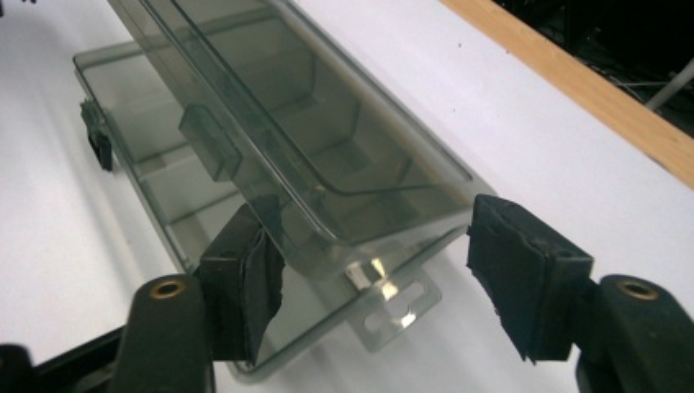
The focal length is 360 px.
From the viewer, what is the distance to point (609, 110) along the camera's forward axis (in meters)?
0.331

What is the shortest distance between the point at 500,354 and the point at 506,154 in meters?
0.139

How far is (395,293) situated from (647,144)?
30.5 cm

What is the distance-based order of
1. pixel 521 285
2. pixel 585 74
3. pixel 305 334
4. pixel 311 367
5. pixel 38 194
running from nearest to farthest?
1. pixel 521 285
2. pixel 305 334
3. pixel 311 367
4. pixel 38 194
5. pixel 585 74

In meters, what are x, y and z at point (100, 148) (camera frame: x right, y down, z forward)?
(-0.131, -0.026, 0.188)

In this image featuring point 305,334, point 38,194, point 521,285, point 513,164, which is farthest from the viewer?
point 513,164

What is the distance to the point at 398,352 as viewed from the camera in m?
0.172

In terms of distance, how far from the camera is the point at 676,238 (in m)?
0.232

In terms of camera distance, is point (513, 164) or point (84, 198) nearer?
point (84, 198)

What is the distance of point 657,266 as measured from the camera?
218 millimetres

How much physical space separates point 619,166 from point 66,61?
40.7 cm

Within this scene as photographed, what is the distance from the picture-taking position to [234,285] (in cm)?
6.7

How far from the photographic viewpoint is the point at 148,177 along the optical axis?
204 mm

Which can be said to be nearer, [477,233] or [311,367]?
[477,233]

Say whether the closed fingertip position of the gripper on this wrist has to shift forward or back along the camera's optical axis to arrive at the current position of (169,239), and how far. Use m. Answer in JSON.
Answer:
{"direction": "forward", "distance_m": 0.023}

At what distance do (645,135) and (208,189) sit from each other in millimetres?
370

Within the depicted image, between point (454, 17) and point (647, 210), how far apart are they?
238 millimetres

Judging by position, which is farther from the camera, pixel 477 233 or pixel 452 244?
pixel 452 244

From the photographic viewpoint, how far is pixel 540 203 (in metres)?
0.233

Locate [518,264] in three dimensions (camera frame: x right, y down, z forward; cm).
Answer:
(3.7, 1.5, 7.7)

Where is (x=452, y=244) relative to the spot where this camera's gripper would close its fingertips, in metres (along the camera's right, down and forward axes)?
(0.053, 0.022, 0.096)

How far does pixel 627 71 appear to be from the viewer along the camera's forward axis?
4.900 feet

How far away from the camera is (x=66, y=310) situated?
0.161m

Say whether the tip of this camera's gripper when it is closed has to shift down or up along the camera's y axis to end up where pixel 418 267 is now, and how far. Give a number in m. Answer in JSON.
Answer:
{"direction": "down", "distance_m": 0.025}

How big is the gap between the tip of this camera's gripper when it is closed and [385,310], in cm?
5.2

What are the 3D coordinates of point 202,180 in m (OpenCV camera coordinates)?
(-0.084, -0.009, 0.208)

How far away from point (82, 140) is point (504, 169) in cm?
27.2
